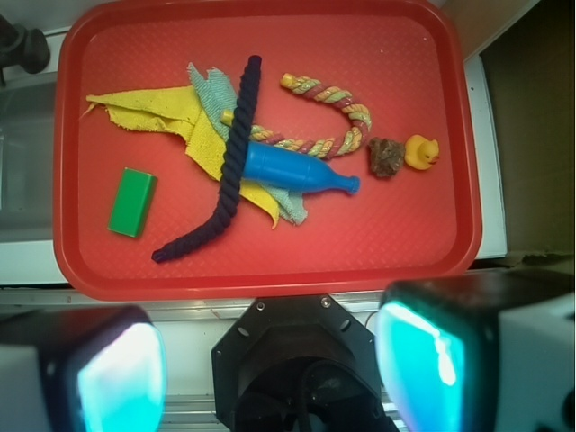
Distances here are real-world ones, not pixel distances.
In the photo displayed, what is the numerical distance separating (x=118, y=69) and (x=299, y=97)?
19.5cm

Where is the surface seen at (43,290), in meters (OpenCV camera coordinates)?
(-0.247, 0.075, 0.301)

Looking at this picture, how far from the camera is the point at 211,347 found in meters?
0.294

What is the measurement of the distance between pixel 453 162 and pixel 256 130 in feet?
0.686

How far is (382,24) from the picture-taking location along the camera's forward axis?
0.316 meters

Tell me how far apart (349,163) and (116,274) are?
26.2 cm

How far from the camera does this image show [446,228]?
0.302m

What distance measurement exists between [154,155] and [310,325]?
22.7cm

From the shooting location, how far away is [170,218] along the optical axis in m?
0.297

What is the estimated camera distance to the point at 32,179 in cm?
30.5

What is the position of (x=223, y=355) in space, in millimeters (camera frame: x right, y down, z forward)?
(-46, 126, 272)

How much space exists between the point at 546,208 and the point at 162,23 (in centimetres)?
43.2

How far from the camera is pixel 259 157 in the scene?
0.267 meters

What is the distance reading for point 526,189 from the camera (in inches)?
11.03

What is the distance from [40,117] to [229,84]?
21.6 centimetres

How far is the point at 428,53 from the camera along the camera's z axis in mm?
315

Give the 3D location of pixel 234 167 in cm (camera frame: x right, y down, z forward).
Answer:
(-3.5, -4.7, 26.4)

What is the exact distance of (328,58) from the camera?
0.311 m
